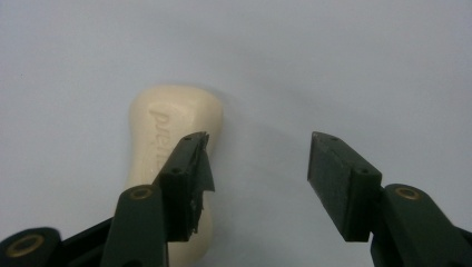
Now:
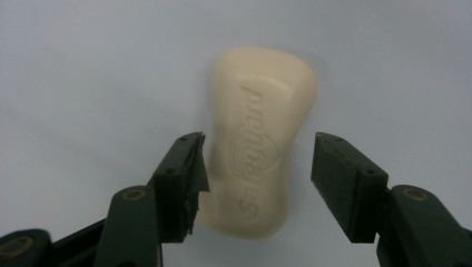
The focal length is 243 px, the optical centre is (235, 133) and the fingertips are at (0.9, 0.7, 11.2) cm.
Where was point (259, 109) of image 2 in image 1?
[167, 128]
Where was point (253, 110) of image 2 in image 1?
[161, 129]
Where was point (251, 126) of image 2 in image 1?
[160, 143]
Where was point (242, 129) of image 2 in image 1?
[152, 146]
